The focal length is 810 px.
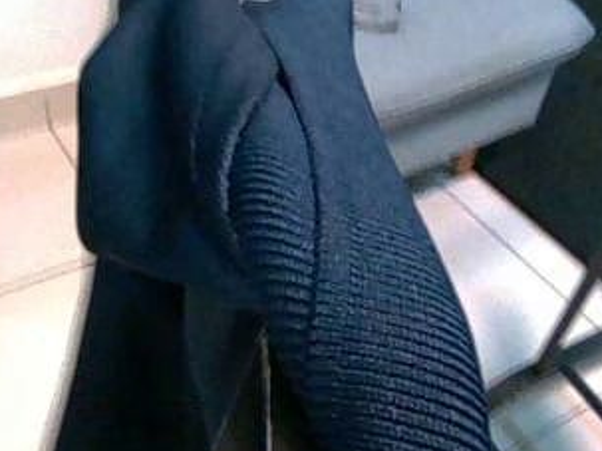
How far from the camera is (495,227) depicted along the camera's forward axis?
1.30 metres

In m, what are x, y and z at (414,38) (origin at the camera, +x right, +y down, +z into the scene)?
(0.141, -0.237, 1.015)

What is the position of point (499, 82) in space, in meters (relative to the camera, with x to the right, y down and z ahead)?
(0.264, -0.193, 1.085)

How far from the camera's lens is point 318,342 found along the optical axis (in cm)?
7.1

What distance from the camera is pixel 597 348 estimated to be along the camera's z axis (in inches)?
38.44

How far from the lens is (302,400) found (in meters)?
0.07

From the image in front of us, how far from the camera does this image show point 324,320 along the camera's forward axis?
72 millimetres

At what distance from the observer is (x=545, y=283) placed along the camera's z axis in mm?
1225

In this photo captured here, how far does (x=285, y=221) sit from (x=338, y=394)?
1.9 cm

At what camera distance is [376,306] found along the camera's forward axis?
0.236 ft

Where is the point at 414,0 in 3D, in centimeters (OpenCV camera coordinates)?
(15.0, -30.3, 108.1)

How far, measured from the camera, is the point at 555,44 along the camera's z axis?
1.11 metres

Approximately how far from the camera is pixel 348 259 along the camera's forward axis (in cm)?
7.6
